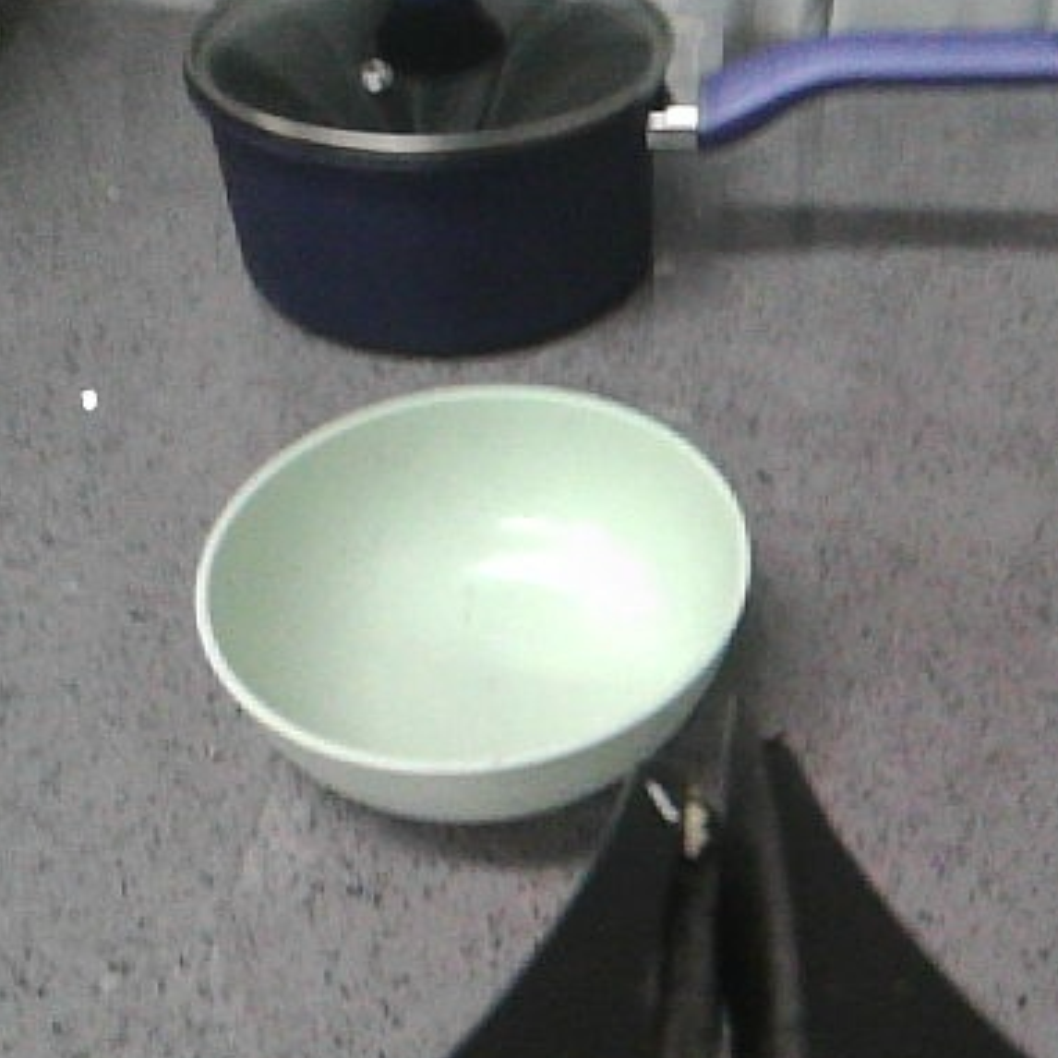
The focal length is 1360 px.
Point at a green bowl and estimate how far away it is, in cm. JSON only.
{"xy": [469, 599], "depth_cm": 39.7}
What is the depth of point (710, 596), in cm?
35.7
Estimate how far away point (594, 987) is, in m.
0.079
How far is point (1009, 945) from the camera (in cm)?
32.4
